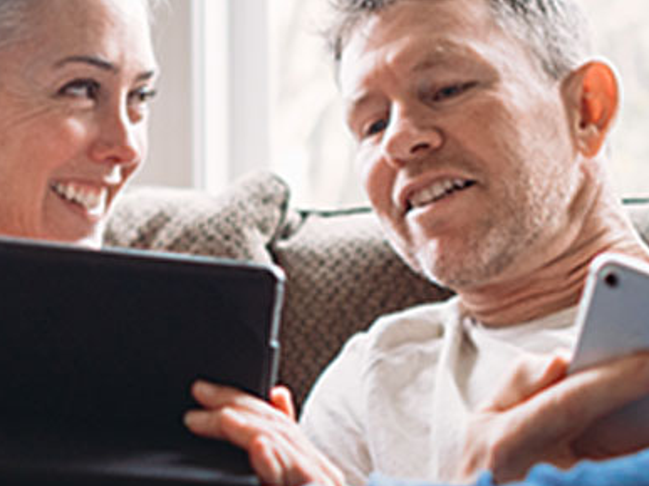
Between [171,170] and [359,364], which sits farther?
[171,170]

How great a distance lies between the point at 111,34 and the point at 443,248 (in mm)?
384

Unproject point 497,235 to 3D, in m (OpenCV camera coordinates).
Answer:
(0.17, -0.01, 1.65)

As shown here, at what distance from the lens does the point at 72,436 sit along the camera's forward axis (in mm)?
1074

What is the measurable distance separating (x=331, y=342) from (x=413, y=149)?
267 mm

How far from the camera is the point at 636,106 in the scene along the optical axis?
7.97 ft

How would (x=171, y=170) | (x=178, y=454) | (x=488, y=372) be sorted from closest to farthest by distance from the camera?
(x=178, y=454) < (x=488, y=372) < (x=171, y=170)

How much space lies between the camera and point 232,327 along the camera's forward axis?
1.10 meters

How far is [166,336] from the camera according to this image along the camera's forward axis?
3.56 feet

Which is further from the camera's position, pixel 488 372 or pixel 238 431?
pixel 488 372

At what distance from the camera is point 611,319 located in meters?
1.09

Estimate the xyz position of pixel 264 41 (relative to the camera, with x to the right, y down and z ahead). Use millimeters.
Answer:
(-90, -299, 2489)

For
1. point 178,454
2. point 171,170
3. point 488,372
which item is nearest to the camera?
point 178,454

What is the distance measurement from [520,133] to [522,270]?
0.14 meters

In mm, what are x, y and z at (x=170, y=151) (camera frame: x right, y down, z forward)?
(-216, -128, 2347)

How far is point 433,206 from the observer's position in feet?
5.42

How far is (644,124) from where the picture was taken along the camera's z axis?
2.43 m

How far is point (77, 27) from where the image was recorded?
1603mm

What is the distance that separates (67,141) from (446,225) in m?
0.37

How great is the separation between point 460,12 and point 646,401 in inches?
26.2

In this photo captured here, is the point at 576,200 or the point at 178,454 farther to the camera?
the point at 576,200

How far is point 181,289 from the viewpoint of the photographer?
1.07m

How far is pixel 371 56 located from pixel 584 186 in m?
0.26
